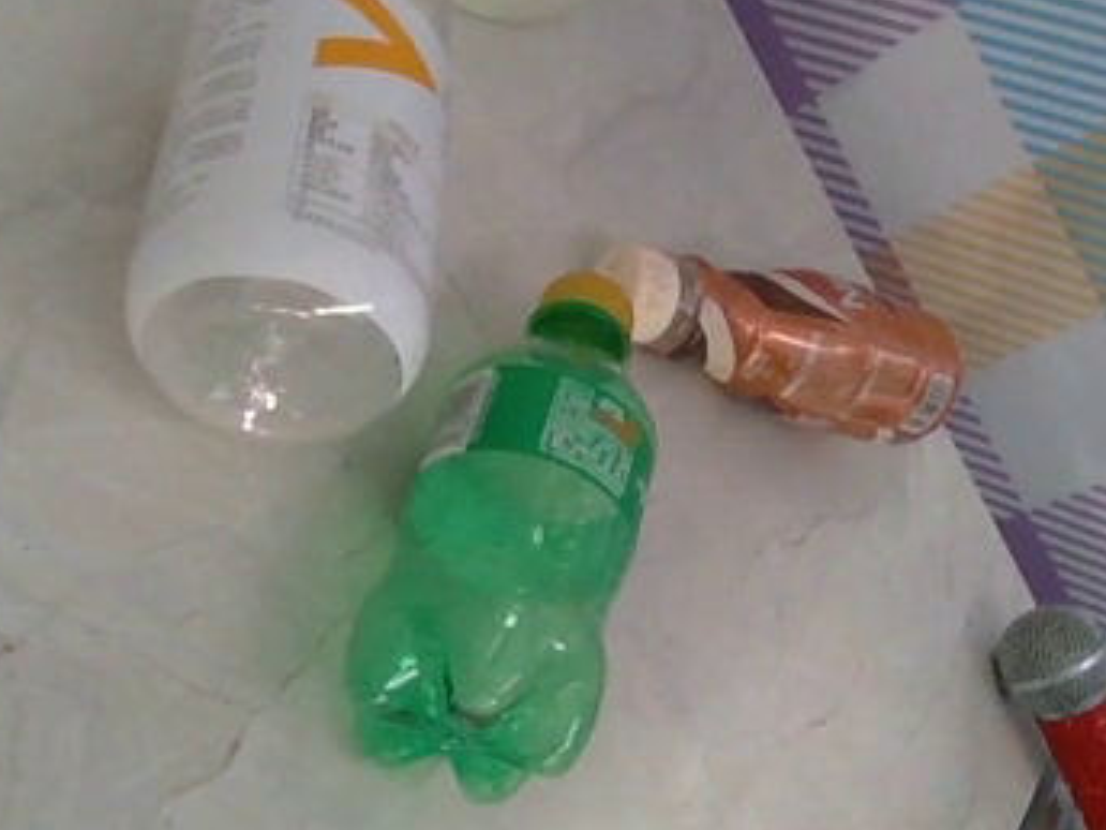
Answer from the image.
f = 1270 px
<question>To drag a cursor across this photo from the green bottle located at [474, 664] to the white-labelled bottle located at [281, 262], which way would you move the mouse, left or right?
(A) left (B) right</question>
<answer>A</answer>
<question>Were the green bottle located at [474, 664] and the brown bottle located at [847, 358] swapped, would the camera then see the green bottle located at [474, 664] to the left or right of the brown bottle located at [847, 358]?
(A) right (B) left</question>
<answer>A</answer>
<question>To push the white-labelled bottle located at [281, 262] away from the brown bottle located at [847, 358], which side of the white-labelled bottle located at [281, 262] does my hand go on, left or right, from the camera's view?
(A) right (B) left</question>
<answer>A</answer>
<question>To get the green bottle located at [474, 664] sharp after focusing on the brown bottle located at [847, 358], would the focus have to move closer in?
(A) no (B) yes</question>
<answer>B</answer>
